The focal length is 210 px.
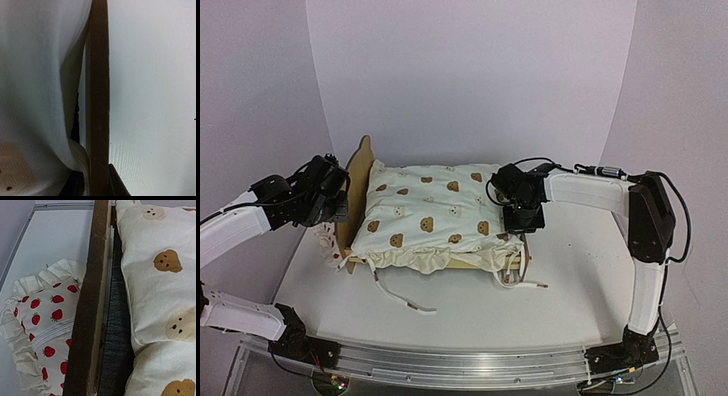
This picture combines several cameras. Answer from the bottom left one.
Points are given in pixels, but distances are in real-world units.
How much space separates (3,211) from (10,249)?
9.6 cm

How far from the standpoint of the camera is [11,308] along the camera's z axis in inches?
15.56

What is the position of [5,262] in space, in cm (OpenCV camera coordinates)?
(-22.1, -8.7, 45.9)

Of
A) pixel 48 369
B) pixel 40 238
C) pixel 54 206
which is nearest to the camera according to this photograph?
pixel 48 369

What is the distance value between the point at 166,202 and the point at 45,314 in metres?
0.437

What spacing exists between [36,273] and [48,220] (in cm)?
17.7

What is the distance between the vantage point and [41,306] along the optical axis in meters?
0.354

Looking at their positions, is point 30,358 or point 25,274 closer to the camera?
point 30,358

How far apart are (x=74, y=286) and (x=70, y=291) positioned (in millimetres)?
12

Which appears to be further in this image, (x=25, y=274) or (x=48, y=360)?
(x=25, y=274)

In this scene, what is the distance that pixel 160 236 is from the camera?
25.8 centimetres

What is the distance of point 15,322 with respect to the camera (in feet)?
1.249

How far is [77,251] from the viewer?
0.455 metres

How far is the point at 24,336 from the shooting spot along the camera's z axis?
0.366m

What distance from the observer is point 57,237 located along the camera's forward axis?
18.97 inches

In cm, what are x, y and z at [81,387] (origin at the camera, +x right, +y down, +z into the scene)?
(-0.7, 3.8, 8.2)

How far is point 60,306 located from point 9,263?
0.693 feet

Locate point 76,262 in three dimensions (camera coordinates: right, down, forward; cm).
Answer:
(-4.3, -7.2, 41.8)

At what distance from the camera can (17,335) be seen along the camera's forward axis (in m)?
0.367

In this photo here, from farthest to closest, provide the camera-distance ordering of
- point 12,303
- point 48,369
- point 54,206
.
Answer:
1. point 54,206
2. point 12,303
3. point 48,369

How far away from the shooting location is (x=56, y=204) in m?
0.565

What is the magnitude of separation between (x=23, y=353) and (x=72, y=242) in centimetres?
27.1

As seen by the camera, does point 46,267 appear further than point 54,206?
No
